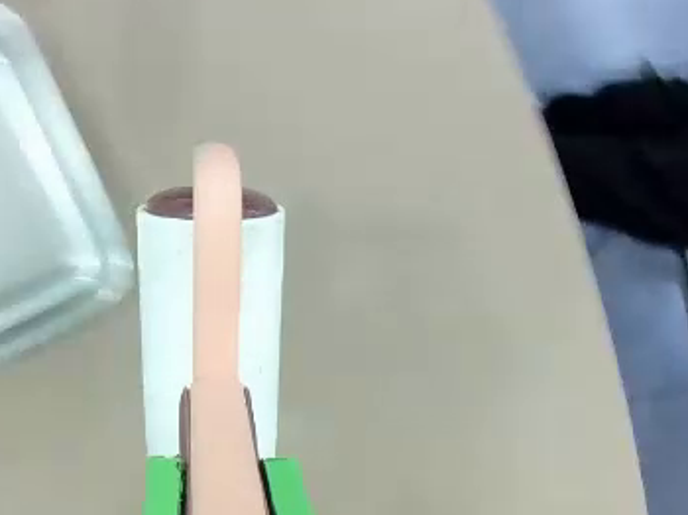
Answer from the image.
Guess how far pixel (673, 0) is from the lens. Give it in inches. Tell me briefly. From the lens, pixel (673, 0) is about 72.9 in away.
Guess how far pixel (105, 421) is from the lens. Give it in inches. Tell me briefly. From the lens, pixel (105, 421) is about 16.4 in away.
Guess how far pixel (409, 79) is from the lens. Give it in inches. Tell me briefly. From the lens, pixel (409, 79) is about 20.0 in away.
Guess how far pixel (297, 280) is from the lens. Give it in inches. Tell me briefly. From the lens, pixel (297, 280) is about 18.5 in away.
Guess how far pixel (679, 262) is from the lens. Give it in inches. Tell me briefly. From the lens, pixel (679, 262) is about 73.7 in away.
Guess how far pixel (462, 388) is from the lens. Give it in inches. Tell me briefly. From the lens, pixel (462, 388) is about 20.8 in away.
